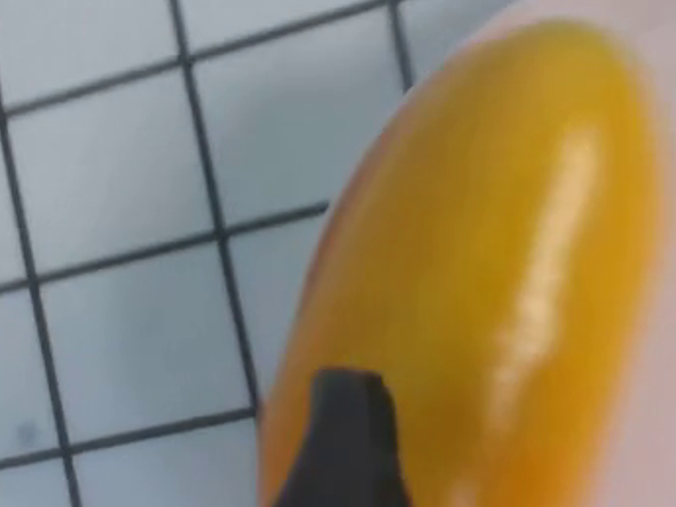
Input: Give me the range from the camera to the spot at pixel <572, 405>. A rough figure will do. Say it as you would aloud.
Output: Twenty centimetres
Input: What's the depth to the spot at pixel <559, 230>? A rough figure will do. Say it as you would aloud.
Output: Twenty centimetres
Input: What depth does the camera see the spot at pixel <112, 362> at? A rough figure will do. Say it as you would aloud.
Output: Twenty-eight centimetres
